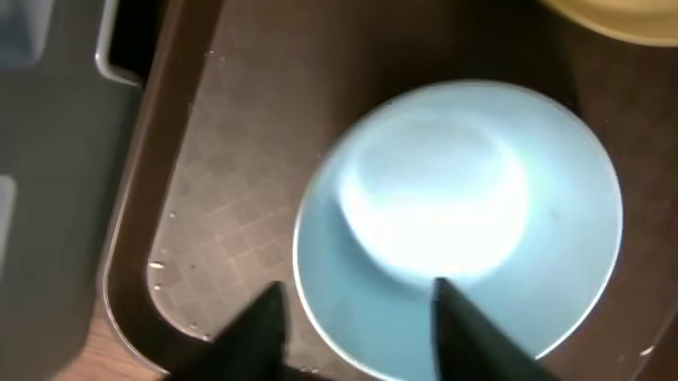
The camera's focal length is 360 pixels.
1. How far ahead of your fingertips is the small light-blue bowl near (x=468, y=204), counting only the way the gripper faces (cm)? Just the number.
7.7
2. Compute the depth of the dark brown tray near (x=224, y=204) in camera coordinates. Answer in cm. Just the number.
17.3
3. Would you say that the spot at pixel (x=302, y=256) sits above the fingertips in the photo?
yes
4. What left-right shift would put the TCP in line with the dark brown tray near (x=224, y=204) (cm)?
6.2 to the left
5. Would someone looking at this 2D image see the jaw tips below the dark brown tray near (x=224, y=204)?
yes
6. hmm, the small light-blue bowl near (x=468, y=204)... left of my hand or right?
right
